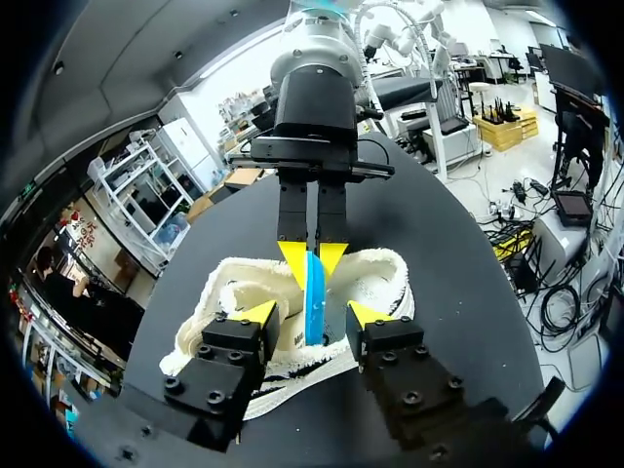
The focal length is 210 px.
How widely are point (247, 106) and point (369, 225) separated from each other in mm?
4961

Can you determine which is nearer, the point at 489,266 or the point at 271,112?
the point at 489,266

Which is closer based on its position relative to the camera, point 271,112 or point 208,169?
point 271,112

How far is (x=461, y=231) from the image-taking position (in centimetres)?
17.5

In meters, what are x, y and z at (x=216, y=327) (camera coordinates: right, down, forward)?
(-0.045, 0.046, 0.081)

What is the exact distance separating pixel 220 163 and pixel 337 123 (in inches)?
189.83

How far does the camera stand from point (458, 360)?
0.325ft

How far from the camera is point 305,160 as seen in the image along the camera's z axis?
15.4 centimetres

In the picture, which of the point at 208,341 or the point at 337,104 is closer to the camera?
the point at 208,341

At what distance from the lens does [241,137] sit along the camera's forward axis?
12.974ft

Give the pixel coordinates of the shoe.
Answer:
[383,277]

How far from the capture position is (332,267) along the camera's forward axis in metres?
0.15

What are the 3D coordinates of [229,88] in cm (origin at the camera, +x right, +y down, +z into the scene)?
(-194.9, -324.3, 365.0)

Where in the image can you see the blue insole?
(314, 310)

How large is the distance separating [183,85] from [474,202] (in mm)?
5518

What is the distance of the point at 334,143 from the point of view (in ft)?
0.52

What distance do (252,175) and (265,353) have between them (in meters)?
1.43

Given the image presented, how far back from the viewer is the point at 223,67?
327.1cm

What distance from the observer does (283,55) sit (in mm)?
148
